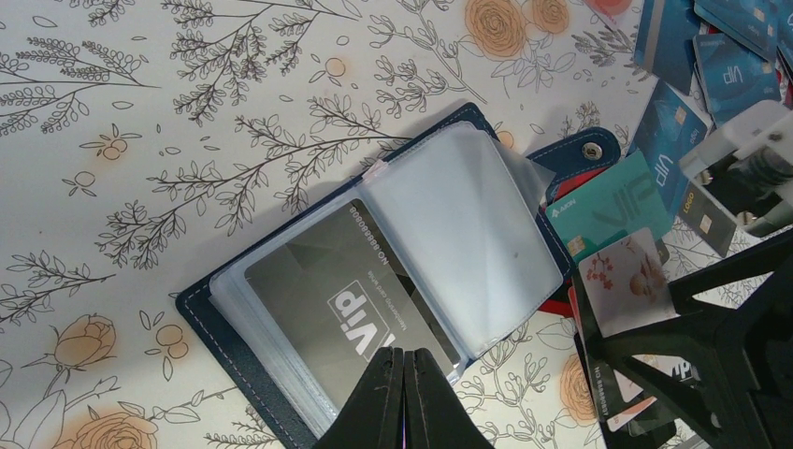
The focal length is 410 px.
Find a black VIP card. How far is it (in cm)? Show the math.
Position in the image: (331, 284)
Opposite edges: (297, 351), (411, 279)
Size in pixels = sqrt((411 - 297)^2 + (351 - 279)^2) = 135 px
Physical size ≈ 5.3 cm
Depth = focal length * physical size / size in pixels = 410 * 5.3 / 135 = 16.1 cm
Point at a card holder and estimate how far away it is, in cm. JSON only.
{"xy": [566, 156], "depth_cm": 20.3}
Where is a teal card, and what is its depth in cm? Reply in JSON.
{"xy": [612, 206], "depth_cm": 23.3}
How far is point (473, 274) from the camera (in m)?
0.182
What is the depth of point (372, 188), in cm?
17.4
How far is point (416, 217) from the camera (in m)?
0.178
